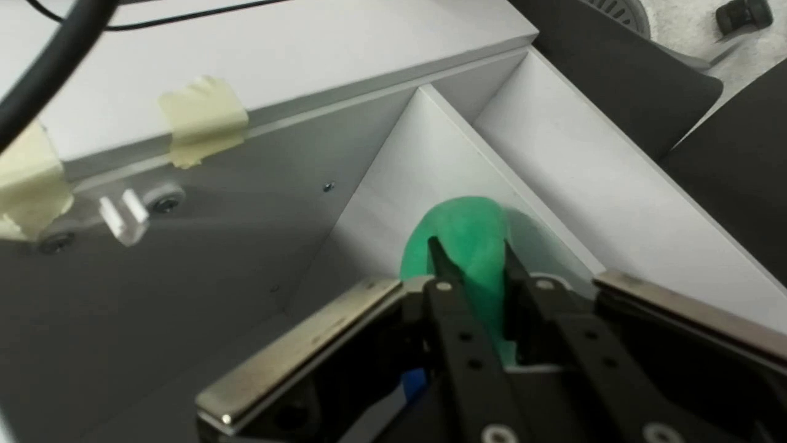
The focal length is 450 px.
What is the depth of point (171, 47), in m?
0.143
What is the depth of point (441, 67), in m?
0.224
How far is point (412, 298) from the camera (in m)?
0.128
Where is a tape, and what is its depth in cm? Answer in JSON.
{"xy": [206, 115], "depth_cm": 13.6}
